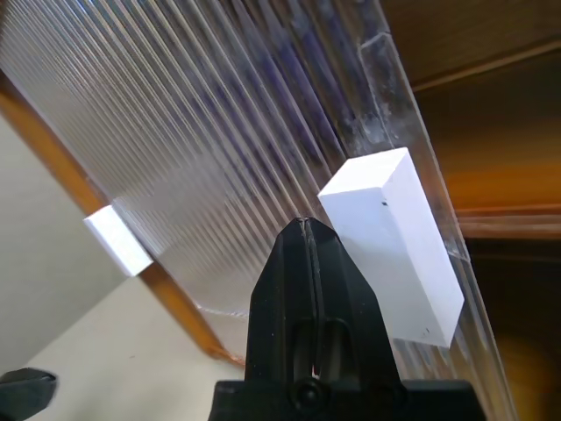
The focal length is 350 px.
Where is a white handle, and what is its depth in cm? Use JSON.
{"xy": [392, 239], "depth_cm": 8.9}
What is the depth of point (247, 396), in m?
0.059
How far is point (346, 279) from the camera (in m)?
0.078
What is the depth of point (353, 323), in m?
0.069
